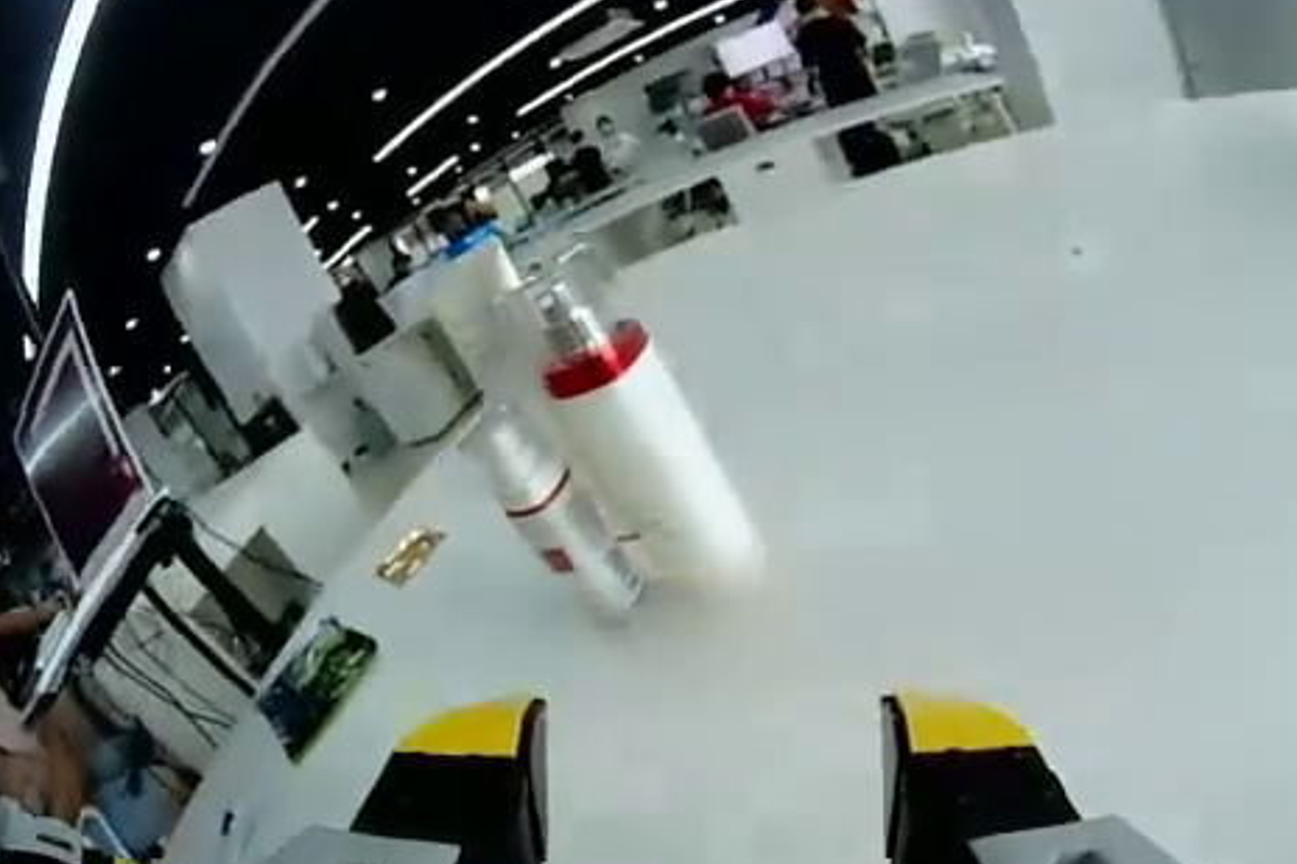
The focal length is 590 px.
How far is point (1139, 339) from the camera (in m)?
0.284
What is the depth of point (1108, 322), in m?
0.310
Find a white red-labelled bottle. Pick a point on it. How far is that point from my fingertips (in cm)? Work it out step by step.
Where the fingertips would meet: at (761, 687), depth: about 12.8 cm
White red-labelled bottle: at (560, 524), depth: about 24.8 cm
Forward = object depth - fingertip depth = 24.8 - 12.8 = 12.0 cm
Right of the fingertips: about -7.6 cm
Down from the fingertips: about -2.1 cm
Distance = sqrt(forward^2 + right^2 + down^2) = sqrt(12.0^2 + (-7.6)^2 + (-2.1)^2) = 14.4 cm
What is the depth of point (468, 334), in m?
0.238
